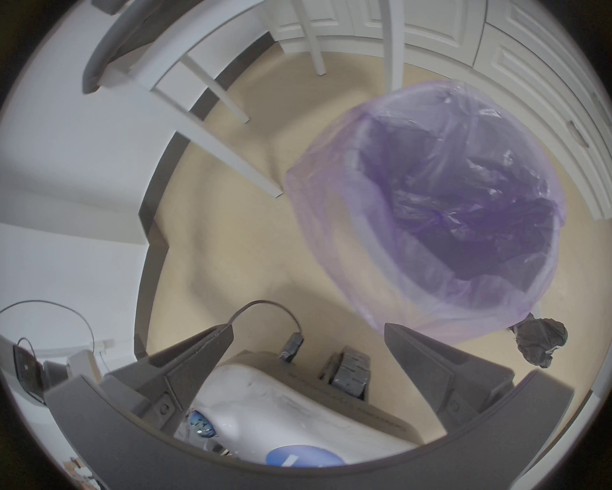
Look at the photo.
The point at (x=221, y=182) — depth? Measure in mm. A rough figure will do. Just the number.
512
In terms of distance to the camera, which is greater: the point at (x=325, y=290) or the point at (x=172, y=294)?
point at (x=172, y=294)
Distance of the point at (x=298, y=339) from the lens? Measure in mm. A rough figure will do. Just the number.
276
how about the point at (x=196, y=266), is it farther than 1000mm from the camera
(Y/N)
N
How far does the point at (x=172, y=294) sit from the point at (x=196, y=266)? Measure in mm. A rough figure will do. Just the number.
229
